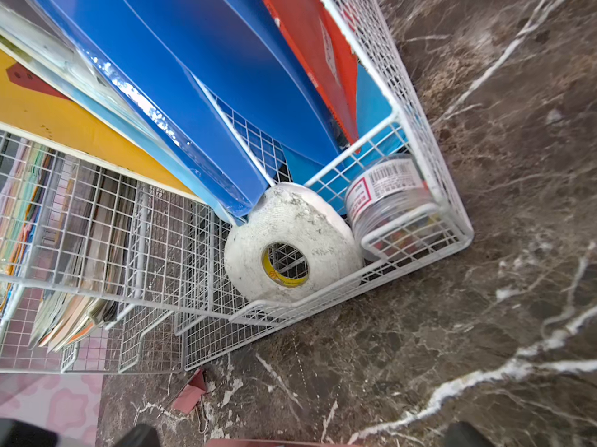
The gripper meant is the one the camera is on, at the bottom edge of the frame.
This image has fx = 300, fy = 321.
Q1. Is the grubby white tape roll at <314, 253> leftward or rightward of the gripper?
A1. Looks like right.

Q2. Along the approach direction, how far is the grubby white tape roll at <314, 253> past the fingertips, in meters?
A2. About 0.145 m along the axis.

